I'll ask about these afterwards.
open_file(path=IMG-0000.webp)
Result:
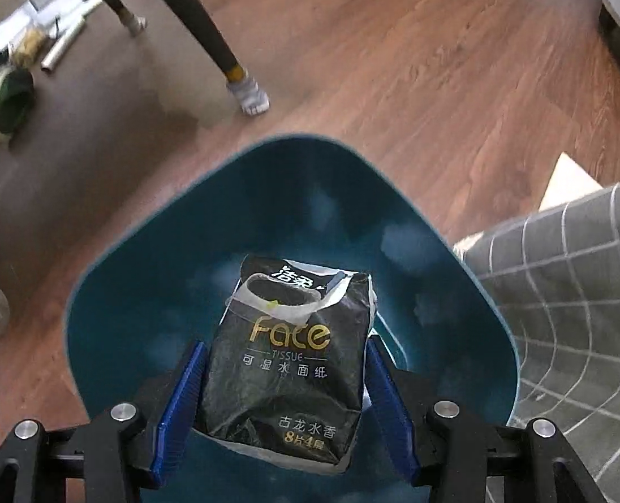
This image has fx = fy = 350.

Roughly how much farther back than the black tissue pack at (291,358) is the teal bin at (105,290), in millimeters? 97 millimetres.
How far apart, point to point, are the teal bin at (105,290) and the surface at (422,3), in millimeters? 875 millimetres.
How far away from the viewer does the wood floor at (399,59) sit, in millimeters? 586 millimetres.
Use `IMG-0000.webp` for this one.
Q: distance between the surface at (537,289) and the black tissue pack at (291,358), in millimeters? 185 millimetres.
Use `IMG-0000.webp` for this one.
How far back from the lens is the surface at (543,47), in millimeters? 584 millimetres.
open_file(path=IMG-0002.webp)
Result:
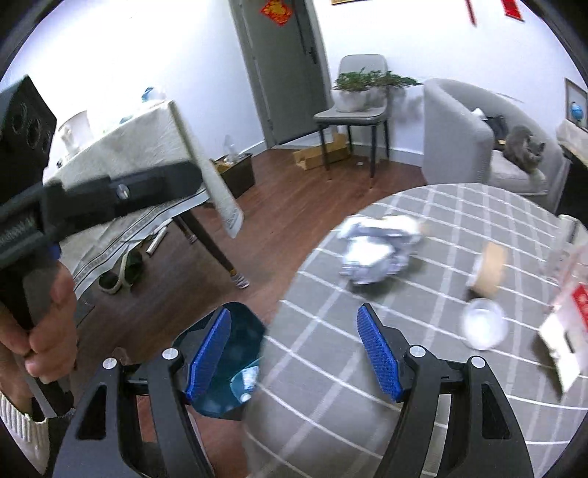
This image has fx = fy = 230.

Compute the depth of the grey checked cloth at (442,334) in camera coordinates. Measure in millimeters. 128 millimetres.
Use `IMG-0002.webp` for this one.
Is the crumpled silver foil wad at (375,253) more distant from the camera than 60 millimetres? Yes.
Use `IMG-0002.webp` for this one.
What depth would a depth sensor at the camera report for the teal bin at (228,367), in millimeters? 603 millimetres.
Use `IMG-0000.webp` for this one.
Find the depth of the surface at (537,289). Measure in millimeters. 198 millimetres.
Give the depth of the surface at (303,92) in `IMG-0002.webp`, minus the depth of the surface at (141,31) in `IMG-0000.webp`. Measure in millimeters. 1388 millimetres.
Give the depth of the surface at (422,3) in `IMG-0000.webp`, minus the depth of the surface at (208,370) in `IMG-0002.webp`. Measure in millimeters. 570 millimetres.
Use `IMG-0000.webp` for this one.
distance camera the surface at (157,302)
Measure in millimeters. 269 millimetres.
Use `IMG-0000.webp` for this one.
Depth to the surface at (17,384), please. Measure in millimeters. 448 millimetres.
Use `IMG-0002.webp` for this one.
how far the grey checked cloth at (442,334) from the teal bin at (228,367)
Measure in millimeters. 643 millimetres.
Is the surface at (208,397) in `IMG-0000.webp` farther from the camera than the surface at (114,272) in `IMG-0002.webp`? No.
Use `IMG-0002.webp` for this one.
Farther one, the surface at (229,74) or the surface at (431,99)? The surface at (229,74).
